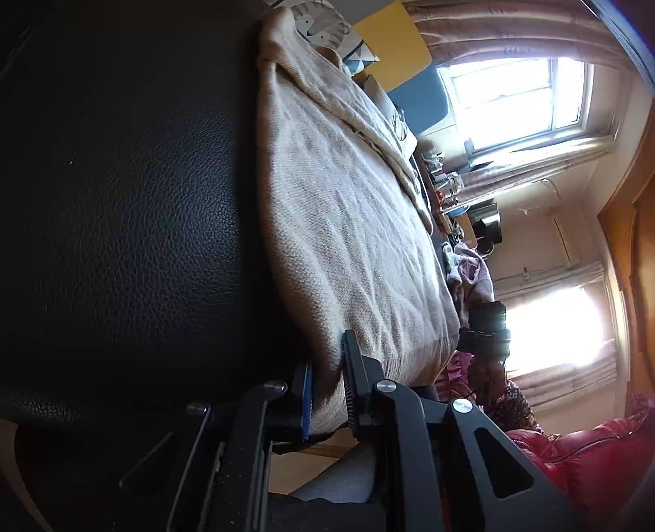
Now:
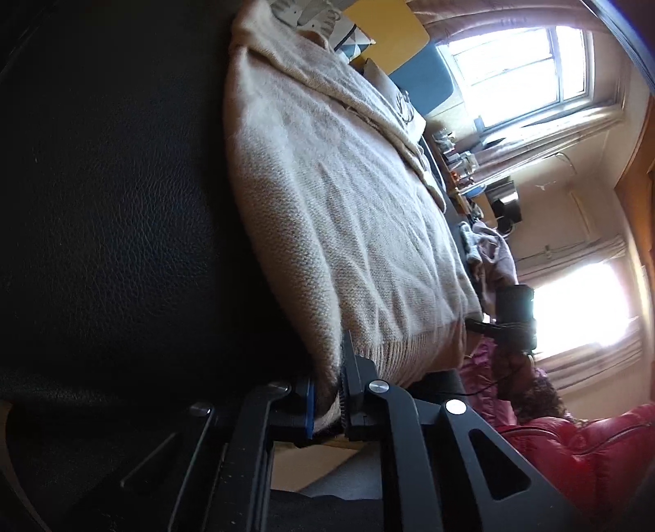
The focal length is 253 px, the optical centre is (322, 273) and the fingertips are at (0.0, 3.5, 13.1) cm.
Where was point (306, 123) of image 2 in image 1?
[324, 149]
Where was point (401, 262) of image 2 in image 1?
[398, 287]
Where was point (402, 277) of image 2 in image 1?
[398, 301]
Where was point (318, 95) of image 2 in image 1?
[333, 119]
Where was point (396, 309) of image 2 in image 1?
[394, 330]
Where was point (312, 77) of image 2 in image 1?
[330, 100]
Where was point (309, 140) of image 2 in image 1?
[328, 167]
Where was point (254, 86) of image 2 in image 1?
[283, 107]
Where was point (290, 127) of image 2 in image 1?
[312, 153]
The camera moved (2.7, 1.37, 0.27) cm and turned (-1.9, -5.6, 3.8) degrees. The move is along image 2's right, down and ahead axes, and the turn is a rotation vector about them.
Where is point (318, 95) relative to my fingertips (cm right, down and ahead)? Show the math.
Match in image 1: (333, 119)
Lens distortion: large, but it mostly cancels out here
Without the rotation = (333, 119) rotated by (1.9, 5.6, -3.8) degrees = (348, 105)
Shift in x = 348 - 318 = 30 px
Pixels from centre = 348 - 322 = 26 px
Depth = (focal length × move right - pixels from centre × move ahead) / shift = (253 × 2.7 - 26 × 0.27) / 30 = (683.1 - 7.02) / 30 = 676.08 / 30 = 22.5 cm
Right of the camera ≈ -0.4 cm
Down from the camera ≈ -19.3 cm
From the fingertips = (right, down, depth) - fingertips = (-0.4, -19.3, 22.5) - (0.0, 3.5, 13.1) = (-0.4, -22.8, 9.4) cm
Would the fingertips close on that exact spot? no
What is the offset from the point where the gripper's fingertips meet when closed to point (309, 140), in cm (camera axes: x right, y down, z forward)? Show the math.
Match in image 1: (328, 167)
Lens distortion: large, but it mostly cancels out here
Without the rotation = (328, 167) rotated by (1.9, 5.6, -3.8) degrees = (346, 155)
Shift in x = 346 - 309 = 37 px
Pixels from centre = 346 - 322 = 24 px
Depth = (focal length × move right - pixels from centre × move ahead) / shift = (253 × 2.7 - 24 × 0.27) / 37 = (683.1 - 6.48) / 37 = 676.62 / 37 = 18.3 cm
Right of the camera ≈ -1.0 cm
Down from the camera ≈ -10.7 cm
From the fingertips = (right, down, depth) - fingertips = (-1.0, -10.7, 18.3) - (0.0, 3.5, 13.1) = (-1.0, -14.2, 5.2) cm
Would the fingertips close on that exact spot? no
